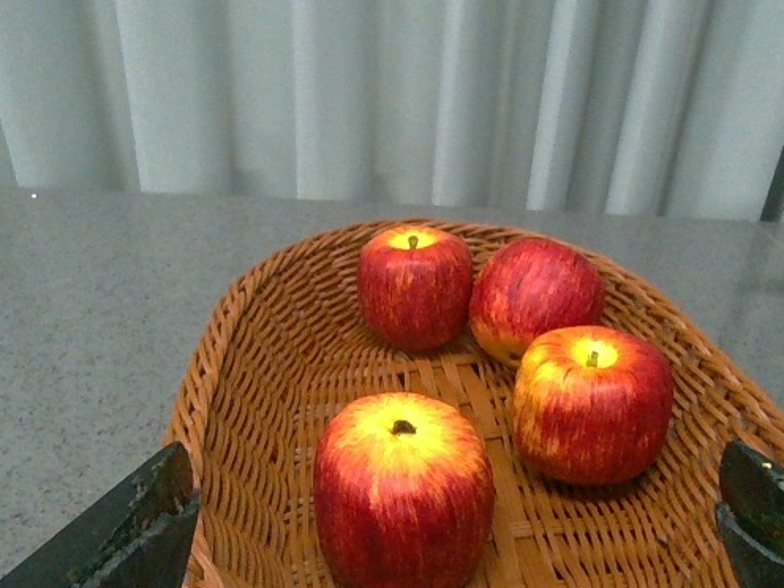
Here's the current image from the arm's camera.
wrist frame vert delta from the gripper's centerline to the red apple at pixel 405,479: 8 centimeters down
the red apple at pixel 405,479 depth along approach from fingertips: 8 centimeters
